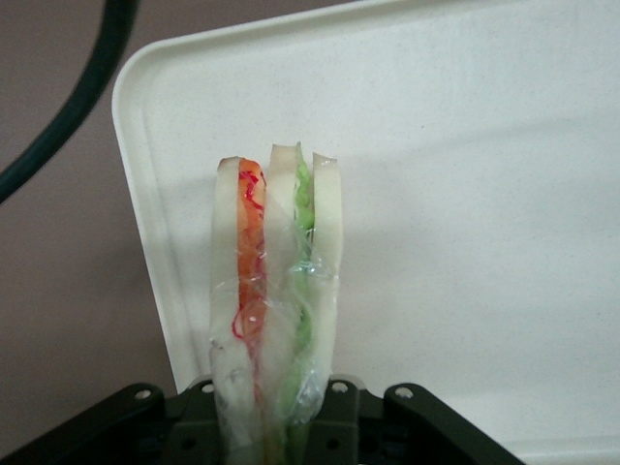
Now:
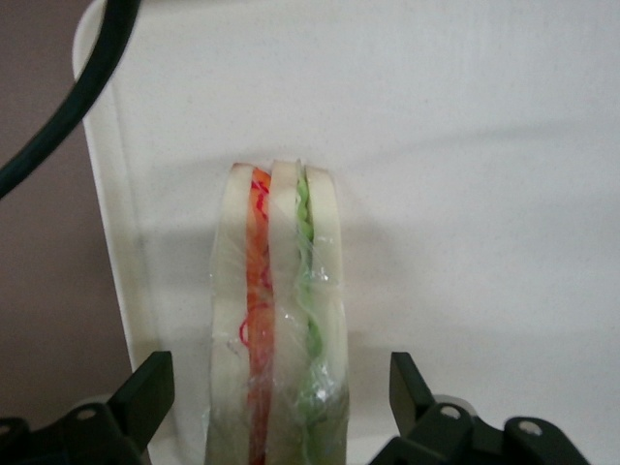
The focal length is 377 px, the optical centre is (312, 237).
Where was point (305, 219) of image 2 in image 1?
moved
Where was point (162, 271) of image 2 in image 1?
[196, 288]
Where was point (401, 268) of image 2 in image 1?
[409, 272]
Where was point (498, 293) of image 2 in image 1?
[496, 288]
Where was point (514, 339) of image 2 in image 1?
[513, 328]
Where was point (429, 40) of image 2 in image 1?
[421, 73]
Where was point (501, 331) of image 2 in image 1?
[501, 322]
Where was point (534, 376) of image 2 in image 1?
[533, 360]
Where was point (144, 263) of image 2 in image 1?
[180, 282]
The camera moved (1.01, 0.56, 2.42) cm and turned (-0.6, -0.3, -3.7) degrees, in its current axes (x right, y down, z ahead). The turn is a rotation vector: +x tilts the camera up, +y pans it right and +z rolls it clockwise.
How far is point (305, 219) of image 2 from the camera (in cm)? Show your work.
Match in image 1: it moved, so can't triangulate
Depth ≈ 14.9 cm
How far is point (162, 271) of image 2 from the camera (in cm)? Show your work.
Match in image 1: (196, 288)
Lens distortion: small
Corrected for the turn = (196, 288) rotated by (0.6, 0.3, 3.7) degrees = (195, 276)
Parallax in x = 195 − 162 = 33 px
Pixels from centre = 195 − 312 = -117 px
Depth = (focal length × move right − pixels from centre × move ahead) / parallax = (377 × 1.01 − (-117) × 2.42) / 33 = (380.77 − (-283.14)) / 33 = 663.91 / 33 = 20.1 cm
